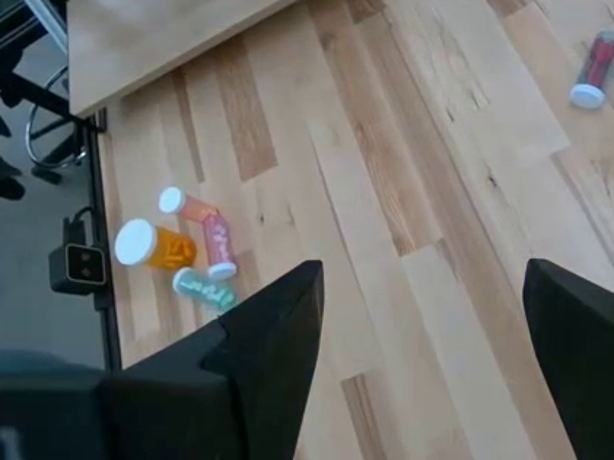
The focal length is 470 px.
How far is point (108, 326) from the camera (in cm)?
50.9
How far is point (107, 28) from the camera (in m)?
0.596
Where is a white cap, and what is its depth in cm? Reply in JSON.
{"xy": [134, 246], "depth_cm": 44.3}
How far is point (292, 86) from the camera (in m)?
0.523
